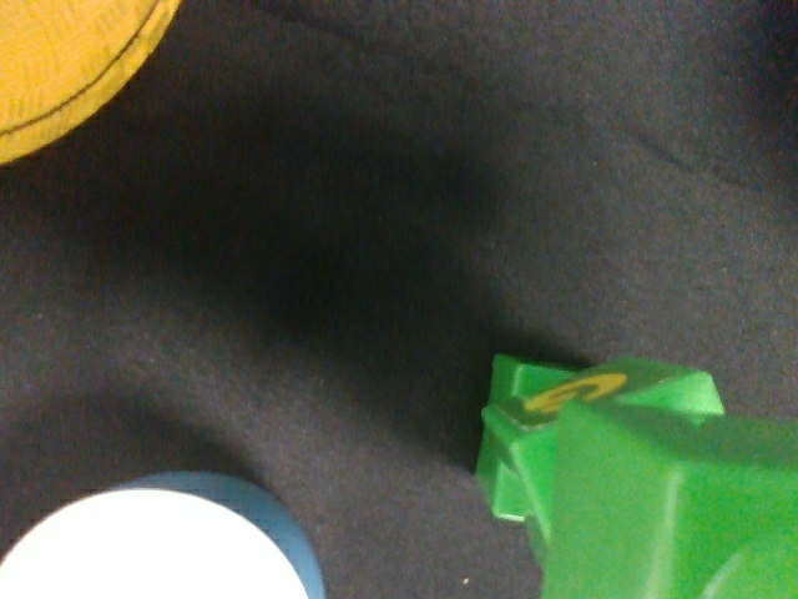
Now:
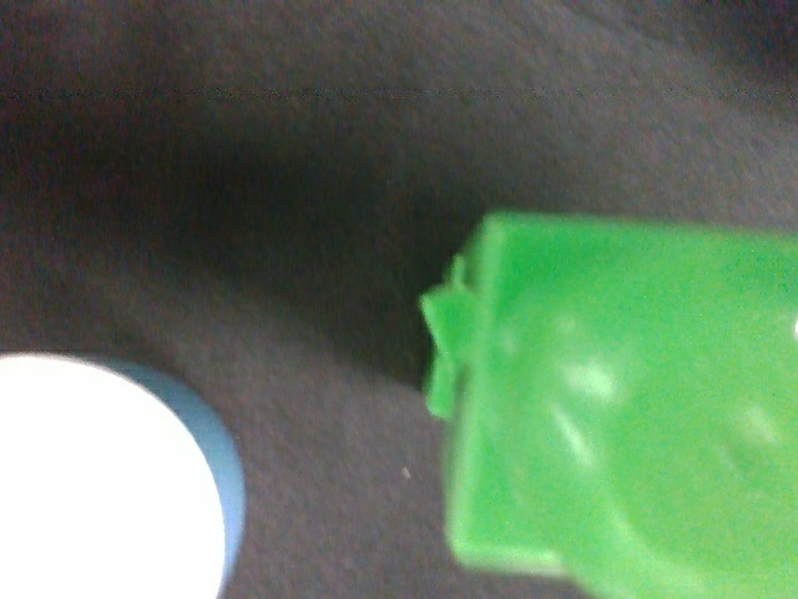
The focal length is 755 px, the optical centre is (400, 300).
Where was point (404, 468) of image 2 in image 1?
[463, 576]
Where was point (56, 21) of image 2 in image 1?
[163, 132]
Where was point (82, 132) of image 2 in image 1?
[182, 237]
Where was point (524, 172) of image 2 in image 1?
[592, 300]
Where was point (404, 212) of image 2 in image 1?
[477, 330]
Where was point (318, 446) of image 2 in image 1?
[382, 544]
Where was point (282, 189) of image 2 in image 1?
[364, 300]
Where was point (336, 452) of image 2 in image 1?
[398, 551]
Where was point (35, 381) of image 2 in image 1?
[157, 511]
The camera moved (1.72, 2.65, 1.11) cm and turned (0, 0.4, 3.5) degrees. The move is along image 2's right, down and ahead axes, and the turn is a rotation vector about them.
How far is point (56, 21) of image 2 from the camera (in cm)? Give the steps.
Same point in image 1: (163, 132)
Lens distortion: small
Without the rotation = (163, 132) rotated by (0, -0.4, -3.5) degrees = (147, 147)
Shift in y = 147 - 21 = 126 px
Pixels from centre = 147 - 300 = -153 px
Depth = (focal length × move down - pixels from centre × move ahead) / shift = (755 × 2.65 - (-153) × 1.11) / 126 = (2000.75 - (-169.83)) / 126 = 2170.58 / 126 = 17.2 cm
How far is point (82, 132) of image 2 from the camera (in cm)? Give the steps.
Same point in image 1: (182, 237)
Lens distortion: small
Without the rotation = (182, 237) rotated by (0, -0.4, -3.5) degrees = (173, 250)
Shift in y = 250 - 132 = 118 px
Pixels from centre = 250 - 300 = -50 px
Depth = (focal length × move down - pixels from centre × move ahead) / shift = (755 × 2.65 - (-50) × 1.11) / 118 = (2000.75 - (-55.5)) / 118 = 2056.25 / 118 = 17.4 cm
